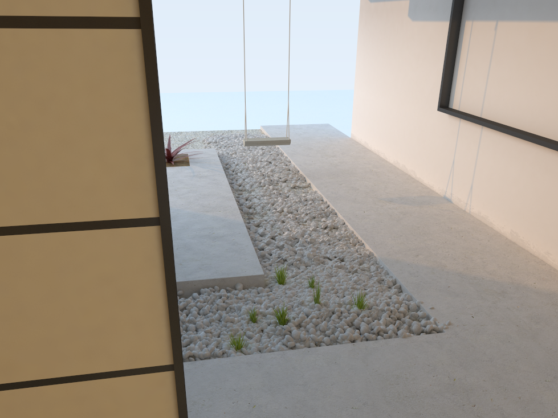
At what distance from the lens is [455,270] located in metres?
3.24

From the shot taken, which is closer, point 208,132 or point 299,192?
point 299,192

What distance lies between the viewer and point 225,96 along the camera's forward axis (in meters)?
15.9

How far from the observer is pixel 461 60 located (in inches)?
168

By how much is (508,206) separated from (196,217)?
2.35 m

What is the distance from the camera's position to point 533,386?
7.13ft

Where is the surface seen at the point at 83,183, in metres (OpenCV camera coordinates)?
(-0.26, -0.03, 0.69)

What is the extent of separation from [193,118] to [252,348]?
10449mm

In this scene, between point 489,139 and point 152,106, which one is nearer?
point 152,106

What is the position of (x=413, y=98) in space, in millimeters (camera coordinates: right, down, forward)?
(1350, -1106, 5175)

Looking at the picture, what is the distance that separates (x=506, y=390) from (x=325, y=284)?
122cm

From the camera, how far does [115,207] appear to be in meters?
0.71

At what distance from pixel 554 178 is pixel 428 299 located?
1221 mm

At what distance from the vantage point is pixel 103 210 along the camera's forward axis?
71 centimetres

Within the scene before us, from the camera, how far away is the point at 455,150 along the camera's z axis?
14.5ft

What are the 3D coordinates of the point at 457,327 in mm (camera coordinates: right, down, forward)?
(946, 624, 2617)

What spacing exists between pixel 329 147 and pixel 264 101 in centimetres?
883

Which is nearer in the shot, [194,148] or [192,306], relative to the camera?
[192,306]

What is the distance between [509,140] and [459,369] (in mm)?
2067

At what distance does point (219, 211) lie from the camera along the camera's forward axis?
4070 mm

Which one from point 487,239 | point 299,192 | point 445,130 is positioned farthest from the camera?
point 299,192

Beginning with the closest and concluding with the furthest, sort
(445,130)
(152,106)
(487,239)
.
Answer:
1. (152,106)
2. (487,239)
3. (445,130)

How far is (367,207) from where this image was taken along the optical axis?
4.37m
